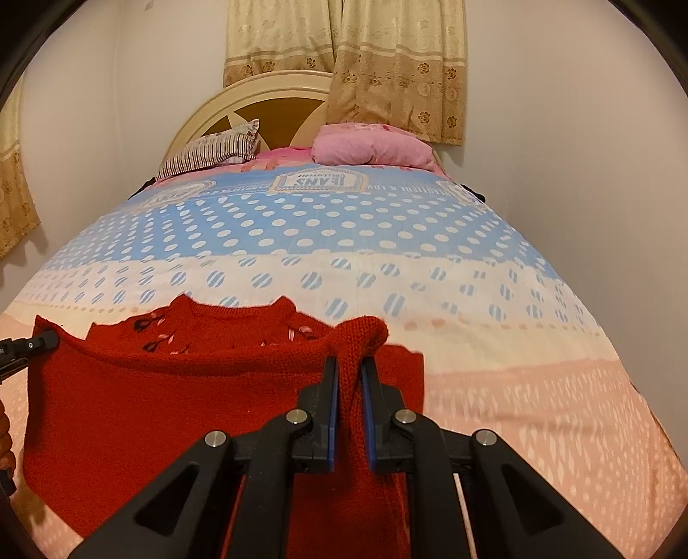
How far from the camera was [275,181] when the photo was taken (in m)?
0.809

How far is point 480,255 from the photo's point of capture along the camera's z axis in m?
0.443

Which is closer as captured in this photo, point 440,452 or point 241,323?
point 440,452

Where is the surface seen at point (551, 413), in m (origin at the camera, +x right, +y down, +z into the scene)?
(0.213, 0.121, 0.192)

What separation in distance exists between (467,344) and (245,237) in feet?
1.425

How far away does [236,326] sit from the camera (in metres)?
0.290

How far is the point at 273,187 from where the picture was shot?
752 millimetres

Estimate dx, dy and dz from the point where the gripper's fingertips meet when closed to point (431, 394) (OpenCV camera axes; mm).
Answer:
(79, 56, 98)

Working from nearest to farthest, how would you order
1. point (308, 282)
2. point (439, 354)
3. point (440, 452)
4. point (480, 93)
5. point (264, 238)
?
1. point (440, 452)
2. point (439, 354)
3. point (308, 282)
4. point (264, 238)
5. point (480, 93)

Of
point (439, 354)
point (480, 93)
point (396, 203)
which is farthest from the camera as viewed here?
point (480, 93)

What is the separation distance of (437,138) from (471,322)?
4.914ft

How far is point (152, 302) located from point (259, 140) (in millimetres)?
1469

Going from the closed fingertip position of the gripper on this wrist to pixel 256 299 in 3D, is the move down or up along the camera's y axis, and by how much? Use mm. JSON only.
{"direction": "up", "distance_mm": 32}

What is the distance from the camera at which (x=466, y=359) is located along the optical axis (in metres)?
0.258

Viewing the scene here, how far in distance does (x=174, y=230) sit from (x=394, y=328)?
56.9cm

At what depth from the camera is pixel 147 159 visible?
4.503ft

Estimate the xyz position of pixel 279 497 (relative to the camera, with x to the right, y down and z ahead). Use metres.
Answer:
(-0.014, 0.043, 0.043)

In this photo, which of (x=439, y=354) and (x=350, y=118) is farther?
(x=350, y=118)

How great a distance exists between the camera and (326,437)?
6.9 cm

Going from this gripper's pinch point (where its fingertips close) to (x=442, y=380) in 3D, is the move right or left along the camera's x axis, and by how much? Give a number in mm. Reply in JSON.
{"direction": "right", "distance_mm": 93}

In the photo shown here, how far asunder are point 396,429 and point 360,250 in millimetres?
385

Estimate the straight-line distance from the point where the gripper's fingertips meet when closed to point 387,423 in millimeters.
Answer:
57

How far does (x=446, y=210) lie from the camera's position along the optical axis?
624 millimetres

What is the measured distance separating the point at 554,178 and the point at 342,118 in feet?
4.332

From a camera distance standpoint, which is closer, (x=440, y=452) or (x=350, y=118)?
(x=440, y=452)

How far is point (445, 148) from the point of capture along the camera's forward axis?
1.446 metres

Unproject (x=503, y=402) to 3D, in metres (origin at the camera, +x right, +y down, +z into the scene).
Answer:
(0.154, 0.104, 0.211)
